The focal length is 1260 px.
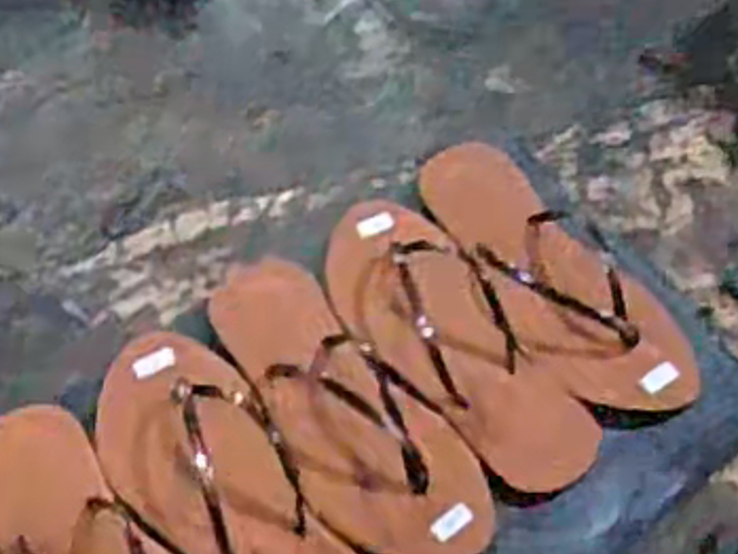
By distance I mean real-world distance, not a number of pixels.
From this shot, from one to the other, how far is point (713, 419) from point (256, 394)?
0.904 ft

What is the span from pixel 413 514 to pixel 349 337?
123 mm

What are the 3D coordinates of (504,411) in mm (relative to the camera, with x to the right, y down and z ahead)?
(81, 80, 754)

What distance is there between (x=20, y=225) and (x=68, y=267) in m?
0.057

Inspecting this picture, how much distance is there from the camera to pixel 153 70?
0.968m

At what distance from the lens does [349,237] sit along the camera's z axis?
0.836 meters

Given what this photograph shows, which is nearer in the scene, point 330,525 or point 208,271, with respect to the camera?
point 330,525

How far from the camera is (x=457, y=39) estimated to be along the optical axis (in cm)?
97.2

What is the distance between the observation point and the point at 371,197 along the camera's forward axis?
2.845 feet

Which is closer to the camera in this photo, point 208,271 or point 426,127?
point 208,271

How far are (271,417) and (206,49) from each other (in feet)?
1.162

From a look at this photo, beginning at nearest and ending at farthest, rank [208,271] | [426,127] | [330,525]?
[330,525] → [208,271] → [426,127]

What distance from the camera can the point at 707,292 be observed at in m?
0.825

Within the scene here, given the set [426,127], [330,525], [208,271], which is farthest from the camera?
[426,127]

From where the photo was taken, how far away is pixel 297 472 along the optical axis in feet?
2.390

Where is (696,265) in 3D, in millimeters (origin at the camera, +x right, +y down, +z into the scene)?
(221, -8, 838)

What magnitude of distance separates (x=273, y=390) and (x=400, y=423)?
3.22 inches

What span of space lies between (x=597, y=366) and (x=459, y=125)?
0.771ft

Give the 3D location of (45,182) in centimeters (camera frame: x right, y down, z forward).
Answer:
(-23.0, -6.8, 91.0)

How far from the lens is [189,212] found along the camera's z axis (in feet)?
2.895

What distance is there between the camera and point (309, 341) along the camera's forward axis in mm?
786

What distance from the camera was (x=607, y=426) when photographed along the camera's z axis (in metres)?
0.755
